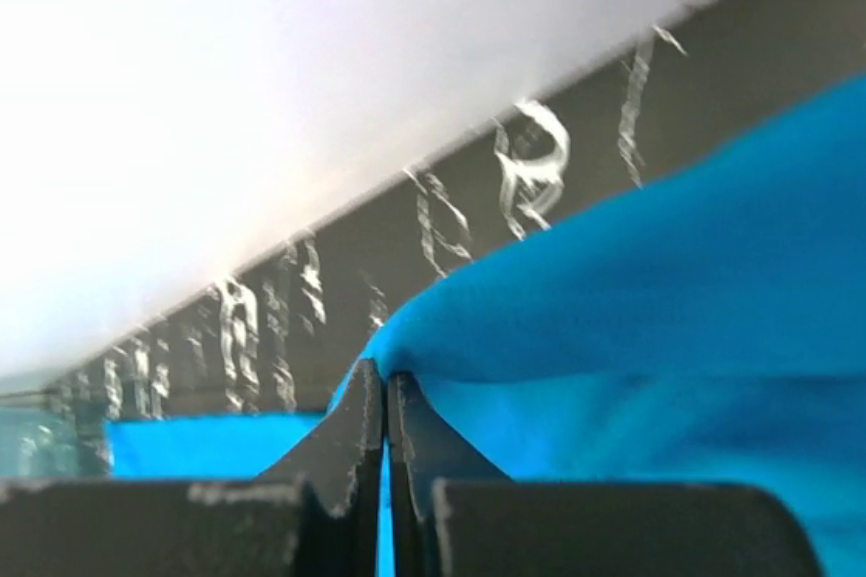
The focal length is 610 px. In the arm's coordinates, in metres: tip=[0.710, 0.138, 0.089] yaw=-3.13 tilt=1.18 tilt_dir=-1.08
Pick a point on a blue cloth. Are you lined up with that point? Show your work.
Blue cloth: pixel (684, 334)
Spot straight below the gripper: (552, 367)
Gap right in the image ≈ 0.044 m
Gap up in the image ≈ 0.009 m
Image right, in the arm's axes = (cos(yaw), sin(yaw)) = (cos(-3.13), sin(-3.13)) = (-1.000, -0.012)
Image up, in the arm's axes = (-sin(yaw), cos(yaw)) = (0.012, -1.000)
Move = gap right × image right + gap up × image up = 0.044 × (-1.000, -0.012) + 0.009 × (0.012, -1.000) = (-0.044, -0.010) m
Target = tip + move = (0.710, 0.138) + (-0.044, -0.010) = (0.666, 0.128) m
Length of the move = √((-0.044)² + (-0.010)²) = 0.045 m
Lined up (within 0.02 m)? 0.045 ≥ 0.02, so no
